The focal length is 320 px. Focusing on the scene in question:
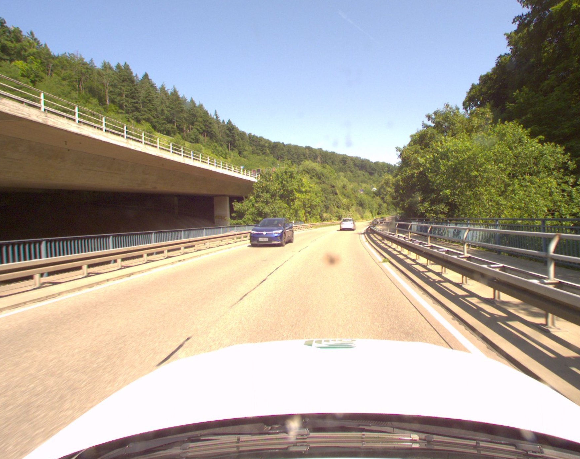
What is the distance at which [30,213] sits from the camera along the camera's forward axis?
4622cm

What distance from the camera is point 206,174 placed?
159ft

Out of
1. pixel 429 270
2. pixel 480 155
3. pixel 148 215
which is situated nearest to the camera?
pixel 429 270

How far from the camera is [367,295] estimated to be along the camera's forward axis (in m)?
6.19

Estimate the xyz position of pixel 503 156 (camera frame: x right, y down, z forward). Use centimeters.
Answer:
(970, -328, 1348)

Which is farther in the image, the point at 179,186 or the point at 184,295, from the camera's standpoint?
the point at 179,186

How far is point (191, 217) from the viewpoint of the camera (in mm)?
59169

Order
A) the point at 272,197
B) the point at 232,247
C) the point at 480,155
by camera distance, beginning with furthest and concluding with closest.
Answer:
the point at 272,197, the point at 232,247, the point at 480,155

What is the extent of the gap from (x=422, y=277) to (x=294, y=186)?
3578 cm

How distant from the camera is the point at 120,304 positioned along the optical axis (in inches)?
244

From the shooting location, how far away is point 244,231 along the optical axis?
21.7m

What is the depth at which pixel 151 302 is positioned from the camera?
6207mm

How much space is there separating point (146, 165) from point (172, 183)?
6.93 metres

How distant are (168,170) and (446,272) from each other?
38133 millimetres

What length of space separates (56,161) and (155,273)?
68.2 ft

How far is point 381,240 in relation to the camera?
18.4 m

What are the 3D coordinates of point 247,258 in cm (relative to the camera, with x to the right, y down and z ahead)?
(-155, 107, 1268)

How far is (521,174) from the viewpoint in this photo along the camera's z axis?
1400 cm

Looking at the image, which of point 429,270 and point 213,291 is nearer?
point 213,291

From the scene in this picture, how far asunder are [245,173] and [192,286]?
170 ft

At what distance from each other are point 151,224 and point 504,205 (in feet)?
153

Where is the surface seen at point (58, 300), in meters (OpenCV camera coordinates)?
(-4.36, 1.31, 6.72)
